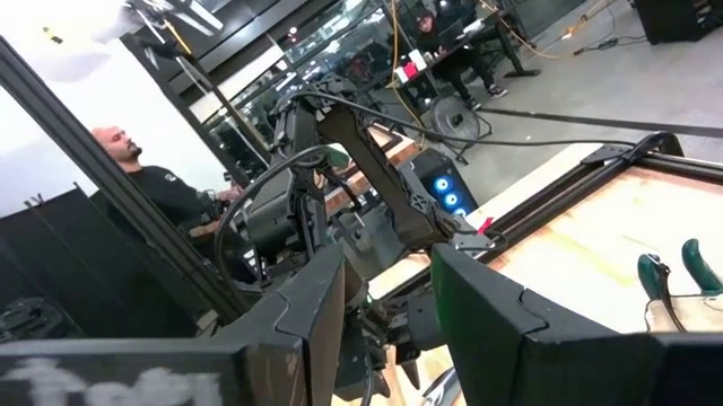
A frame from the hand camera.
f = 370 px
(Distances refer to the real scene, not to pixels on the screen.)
How far is the spot at (46, 256) from the spot at (381, 281)? Roughly 264.1 centimetres
Depth of the spot at (375, 133) from the viewer? Roughly 215.3 centimetres
What's the z-distance of the spot at (381, 281) from the camera? Roughly 82.1 centimetres
Roughly how far is the spot at (671, 245) from the spot at (375, 133) in the actual scene? Roughly 176.5 centimetres
What's the range from the camera to the spot at (409, 284)? Roughly 71.6 centimetres
Could you check if the spot at (46, 256) is closer to the camera than 440 centimetres? Answer yes or no. Yes
Is it the spot at (231, 41) or the spot at (540, 234) that's farther from the camera? The spot at (231, 41)
